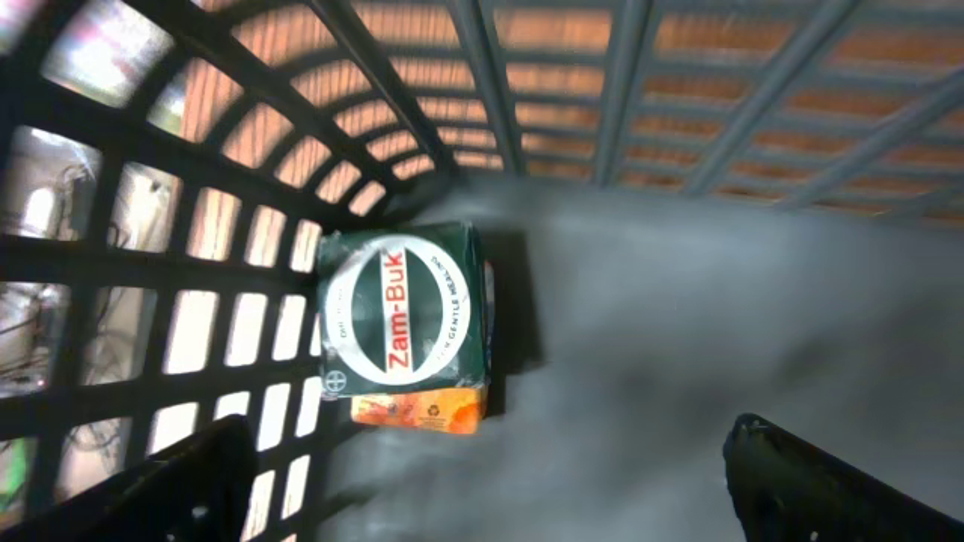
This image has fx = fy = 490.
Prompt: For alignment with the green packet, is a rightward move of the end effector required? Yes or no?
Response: No.

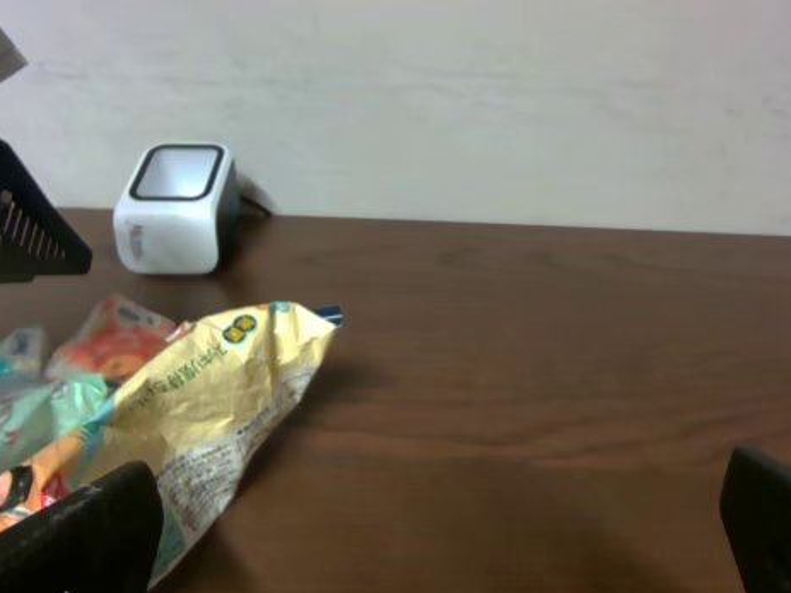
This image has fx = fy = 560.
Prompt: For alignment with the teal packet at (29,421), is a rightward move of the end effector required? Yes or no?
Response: No.

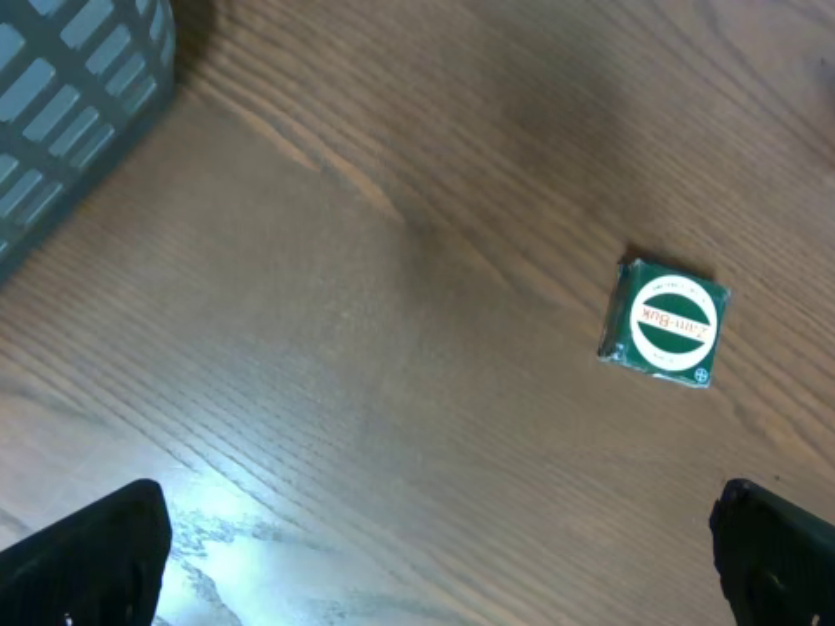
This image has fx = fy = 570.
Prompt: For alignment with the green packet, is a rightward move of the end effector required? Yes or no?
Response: Yes.

